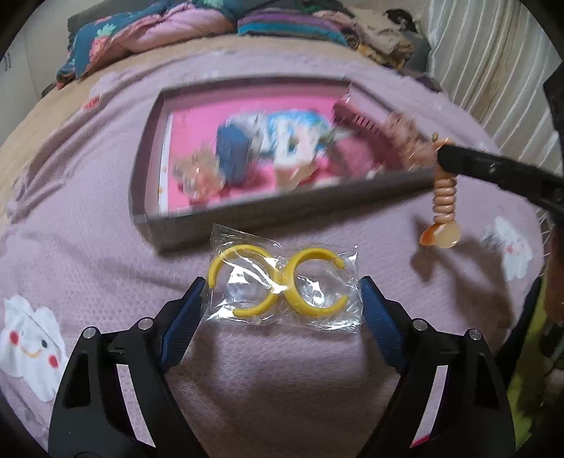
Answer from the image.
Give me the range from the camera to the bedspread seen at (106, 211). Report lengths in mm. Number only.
143
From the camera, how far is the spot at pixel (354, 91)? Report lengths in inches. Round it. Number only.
12
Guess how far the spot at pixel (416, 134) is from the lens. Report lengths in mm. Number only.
205
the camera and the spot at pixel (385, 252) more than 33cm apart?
no
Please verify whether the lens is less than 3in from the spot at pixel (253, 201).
no
